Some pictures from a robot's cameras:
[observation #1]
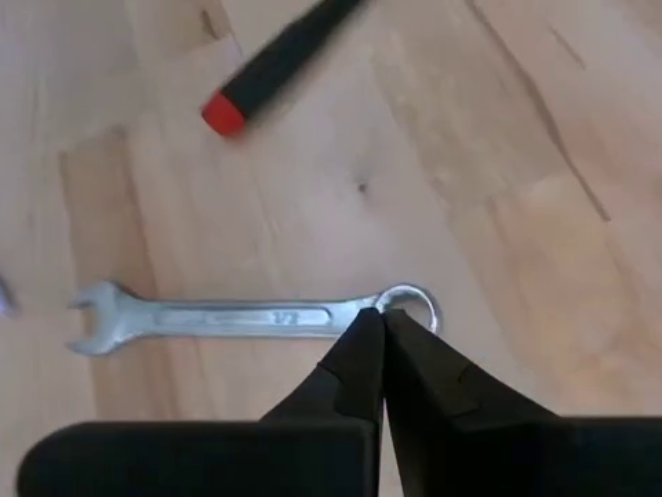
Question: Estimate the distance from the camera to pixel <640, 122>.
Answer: Roughly 14.2 centimetres.

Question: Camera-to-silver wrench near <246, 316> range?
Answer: Looks like 14.9 centimetres.

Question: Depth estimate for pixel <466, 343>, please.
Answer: Close to 13.3 centimetres.

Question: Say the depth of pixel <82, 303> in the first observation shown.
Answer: Depth: 16.4 centimetres.

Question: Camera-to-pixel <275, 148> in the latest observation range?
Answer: The depth is 16.8 centimetres.

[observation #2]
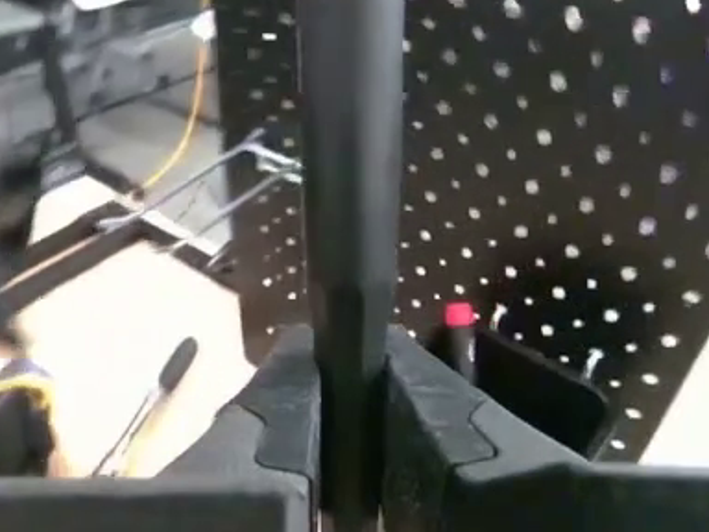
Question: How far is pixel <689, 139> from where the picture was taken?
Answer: Estimated at 24.3 centimetres.

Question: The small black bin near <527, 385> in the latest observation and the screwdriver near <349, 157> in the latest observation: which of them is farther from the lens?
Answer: The small black bin is the farther one.

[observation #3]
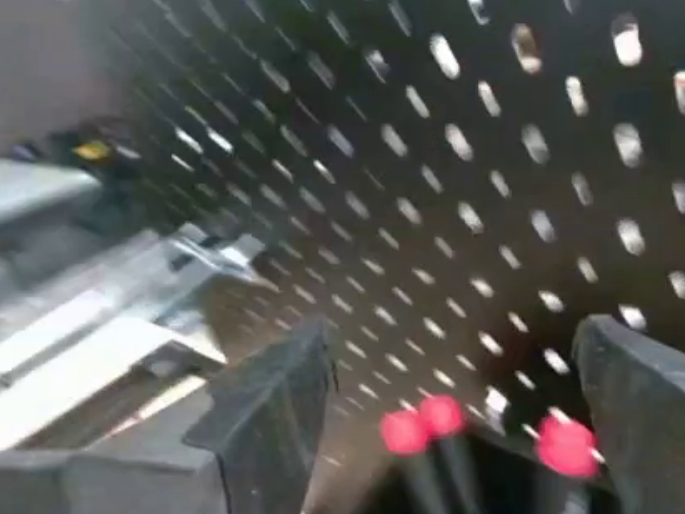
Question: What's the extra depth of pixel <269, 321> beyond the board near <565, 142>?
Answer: Pixel <269, 321> sits 16.3 centimetres further back.

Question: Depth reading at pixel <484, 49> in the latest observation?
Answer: Around 14.7 centimetres.

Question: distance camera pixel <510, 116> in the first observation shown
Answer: Pixel <510, 116> in the first observation shown sits about 15.2 centimetres away.

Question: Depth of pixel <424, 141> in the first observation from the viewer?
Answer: The camera is 15.6 centimetres from pixel <424, 141> in the first observation.

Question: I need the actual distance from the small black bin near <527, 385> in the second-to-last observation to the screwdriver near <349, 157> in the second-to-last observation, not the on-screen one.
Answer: Approximately 28.1 centimetres.

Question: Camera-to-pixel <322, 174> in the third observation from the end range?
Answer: Close to 16.0 centimetres.

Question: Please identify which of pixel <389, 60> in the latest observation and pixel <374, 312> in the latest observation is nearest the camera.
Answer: I'd say pixel <389, 60> in the latest observation.

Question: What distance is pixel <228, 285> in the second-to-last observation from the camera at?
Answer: 66.9 centimetres from the camera.

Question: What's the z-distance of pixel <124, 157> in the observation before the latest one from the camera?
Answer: It's about 263.9 centimetres away.

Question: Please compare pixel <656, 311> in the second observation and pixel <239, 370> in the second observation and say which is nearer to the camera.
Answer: Pixel <656, 311> in the second observation is the nearer one.

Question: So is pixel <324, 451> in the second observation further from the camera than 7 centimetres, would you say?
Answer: yep

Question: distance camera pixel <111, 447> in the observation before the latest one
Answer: Close to 49.3 centimetres.

